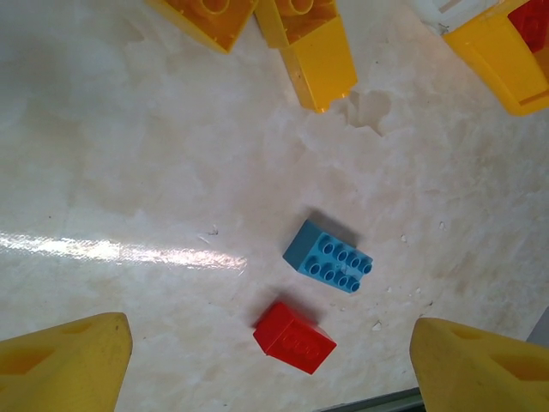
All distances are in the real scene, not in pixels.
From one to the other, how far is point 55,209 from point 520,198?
1.451 ft

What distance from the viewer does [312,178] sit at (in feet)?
0.726

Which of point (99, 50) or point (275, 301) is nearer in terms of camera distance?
point (99, 50)

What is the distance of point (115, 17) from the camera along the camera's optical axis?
138mm

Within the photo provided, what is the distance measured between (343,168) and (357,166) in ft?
0.041

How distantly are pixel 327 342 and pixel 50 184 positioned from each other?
215 millimetres

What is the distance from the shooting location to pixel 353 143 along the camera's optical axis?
0.745 feet

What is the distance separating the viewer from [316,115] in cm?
20.4

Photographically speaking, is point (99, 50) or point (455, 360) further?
point (99, 50)

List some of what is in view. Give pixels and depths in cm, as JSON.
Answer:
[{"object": "loose blue brick", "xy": [328, 258], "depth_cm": 23.0}, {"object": "loose red brick", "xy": [293, 337], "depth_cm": 24.1}, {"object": "table", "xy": [129, 154], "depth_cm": 16.2}]

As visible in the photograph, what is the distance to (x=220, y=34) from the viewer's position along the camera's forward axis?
0.140 meters

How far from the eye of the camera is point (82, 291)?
17.6cm

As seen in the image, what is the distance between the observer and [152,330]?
207 mm

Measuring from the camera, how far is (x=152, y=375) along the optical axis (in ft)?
0.723

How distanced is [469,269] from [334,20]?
0.339 m

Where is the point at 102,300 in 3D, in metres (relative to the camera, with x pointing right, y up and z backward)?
(-0.091, -0.050, -0.184)

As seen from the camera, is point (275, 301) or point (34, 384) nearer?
point (34, 384)

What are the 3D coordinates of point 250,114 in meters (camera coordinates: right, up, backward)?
(-0.010, 0.051, -0.184)
